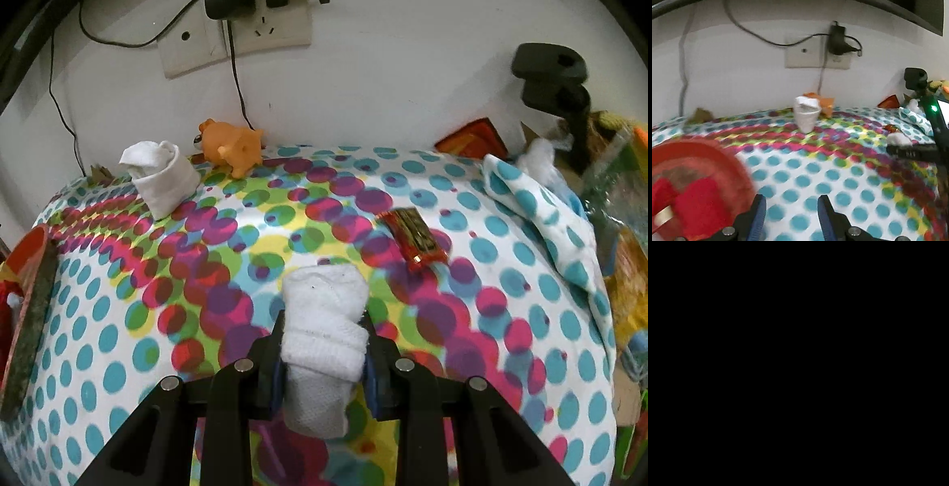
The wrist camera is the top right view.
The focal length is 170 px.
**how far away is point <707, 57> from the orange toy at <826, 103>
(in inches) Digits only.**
12.2

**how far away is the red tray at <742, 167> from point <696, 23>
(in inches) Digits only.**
13.6

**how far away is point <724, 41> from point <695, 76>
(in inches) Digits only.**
4.4

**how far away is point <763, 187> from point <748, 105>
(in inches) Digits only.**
10.0

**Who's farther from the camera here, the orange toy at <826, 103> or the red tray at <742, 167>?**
orange toy

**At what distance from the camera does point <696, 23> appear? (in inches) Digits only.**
11.3

